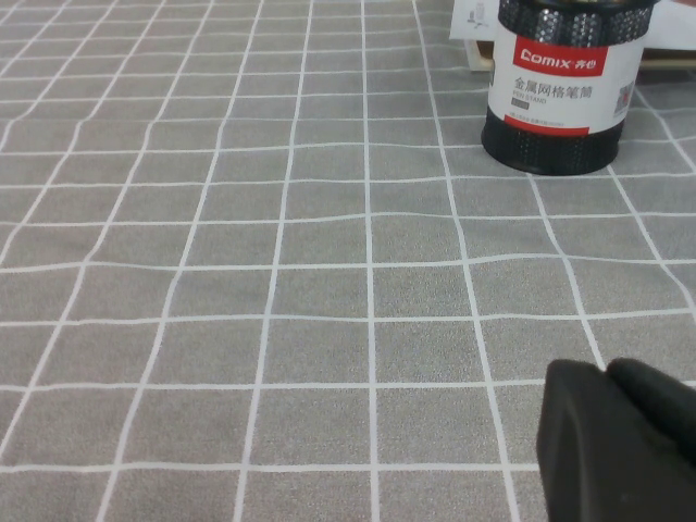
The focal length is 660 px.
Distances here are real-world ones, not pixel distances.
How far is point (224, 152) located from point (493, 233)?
18.6 cm

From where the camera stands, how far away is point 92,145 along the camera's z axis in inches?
17.74

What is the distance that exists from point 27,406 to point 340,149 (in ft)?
0.80

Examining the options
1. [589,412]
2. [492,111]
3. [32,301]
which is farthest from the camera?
[492,111]

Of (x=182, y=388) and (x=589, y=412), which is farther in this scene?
(x=182, y=388)

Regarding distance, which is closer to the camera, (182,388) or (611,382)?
(611,382)

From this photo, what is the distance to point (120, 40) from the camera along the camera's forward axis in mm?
589

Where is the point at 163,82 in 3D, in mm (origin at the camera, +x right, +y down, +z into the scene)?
(-140, -148, 522)

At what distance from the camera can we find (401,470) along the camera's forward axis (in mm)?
250

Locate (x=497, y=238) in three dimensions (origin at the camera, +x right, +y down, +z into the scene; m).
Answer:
(0.084, -0.017, 0.353)

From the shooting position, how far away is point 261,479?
0.820 ft

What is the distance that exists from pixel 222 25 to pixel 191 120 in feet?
0.59

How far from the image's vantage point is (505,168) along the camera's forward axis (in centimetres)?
40.5

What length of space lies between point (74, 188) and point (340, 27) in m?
0.29

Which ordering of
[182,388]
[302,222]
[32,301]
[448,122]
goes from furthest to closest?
1. [448,122]
2. [302,222]
3. [32,301]
4. [182,388]

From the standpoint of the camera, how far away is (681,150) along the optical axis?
410 mm

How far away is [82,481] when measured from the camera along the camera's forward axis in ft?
0.83

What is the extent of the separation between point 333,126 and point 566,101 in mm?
156

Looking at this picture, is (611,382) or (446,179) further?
(446,179)

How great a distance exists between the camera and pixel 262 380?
28.7cm

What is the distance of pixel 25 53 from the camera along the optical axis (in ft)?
1.90

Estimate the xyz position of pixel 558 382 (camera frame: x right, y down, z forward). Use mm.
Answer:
(35, 18, 108)

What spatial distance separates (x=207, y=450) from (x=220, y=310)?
0.260 ft
